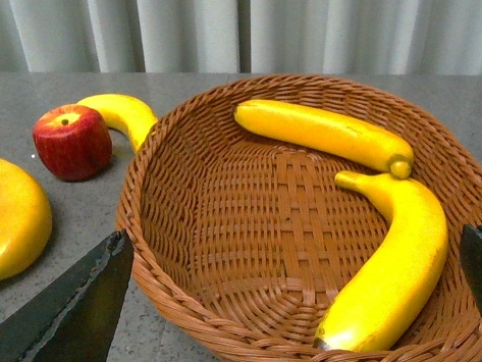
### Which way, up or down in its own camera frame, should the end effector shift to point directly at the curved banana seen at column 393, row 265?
Down

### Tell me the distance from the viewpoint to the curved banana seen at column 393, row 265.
23.5 centimetres

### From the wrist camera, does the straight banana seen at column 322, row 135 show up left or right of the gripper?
Right

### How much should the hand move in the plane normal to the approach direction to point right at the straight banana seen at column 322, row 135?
Right 5.9 centimetres, down 11.4 centimetres

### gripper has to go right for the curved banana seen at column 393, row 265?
Yes

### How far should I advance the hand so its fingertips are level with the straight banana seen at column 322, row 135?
26.4 centimetres

